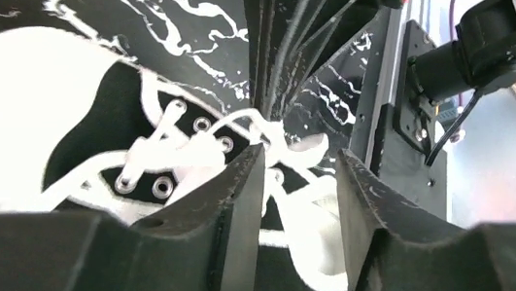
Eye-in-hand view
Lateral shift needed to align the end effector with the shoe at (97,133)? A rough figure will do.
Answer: Estimate: 0.09 meters to the left.
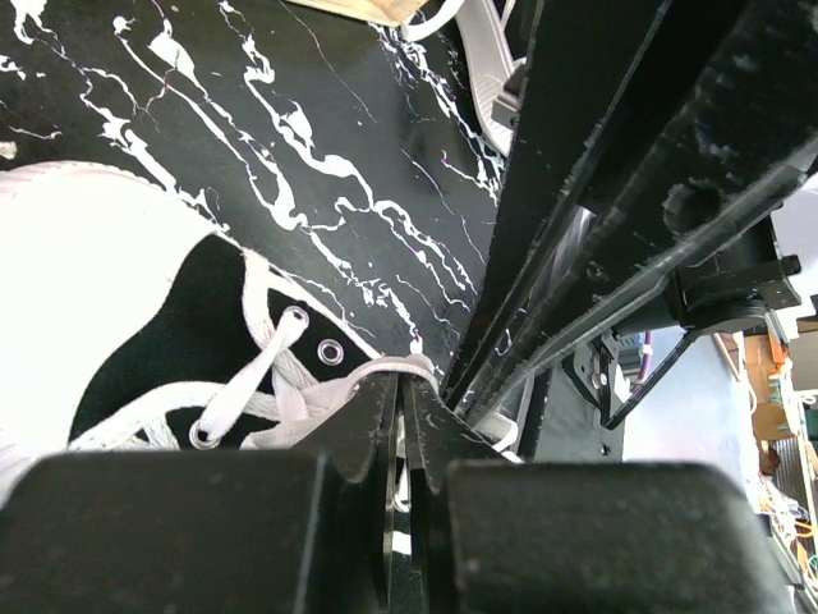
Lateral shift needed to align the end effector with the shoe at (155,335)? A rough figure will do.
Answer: Estimate: 0.07 meters to the left.
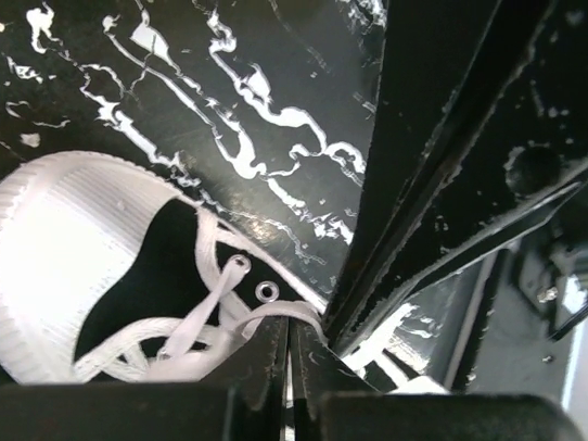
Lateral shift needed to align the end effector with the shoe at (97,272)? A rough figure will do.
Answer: Estimate: 0.07 meters to the left.
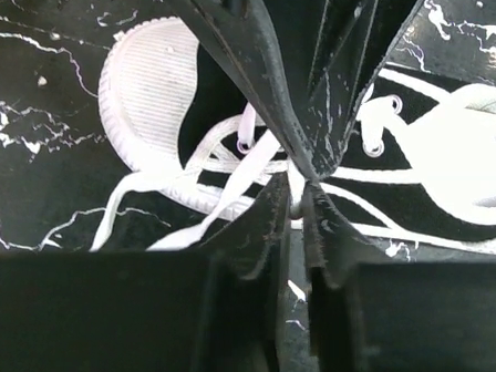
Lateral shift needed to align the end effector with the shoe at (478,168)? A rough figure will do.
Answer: Estimate: 0.09 meters to the right.
